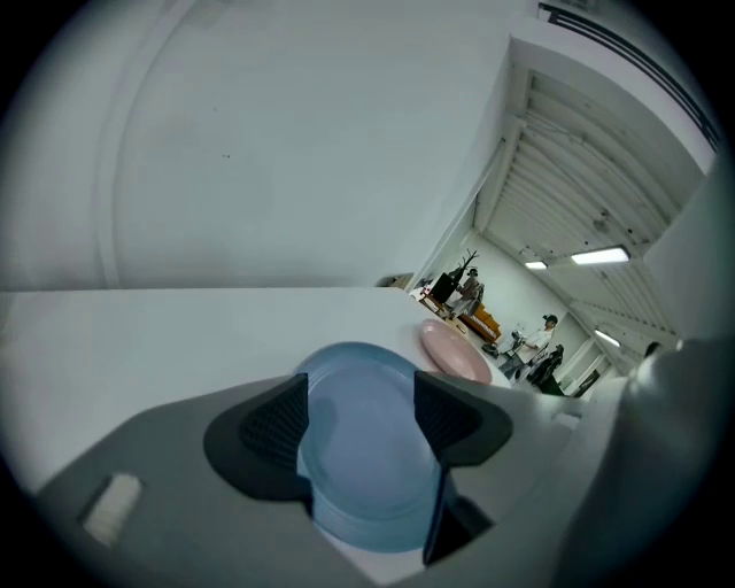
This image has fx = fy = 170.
estimated depth of the pink plate at (454,351):
48.0 centimeters
far object the spot at (385,176) vs the spot at (285,419):
the spot at (385,176)
the spot at (229,383) range from camera:
15.9 centimeters
estimated depth of the spot at (210,302):
23.3 centimeters
depth at the spot at (219,366):
16.7 centimeters
the spot at (316,366) distance from lens:
21.3 centimeters
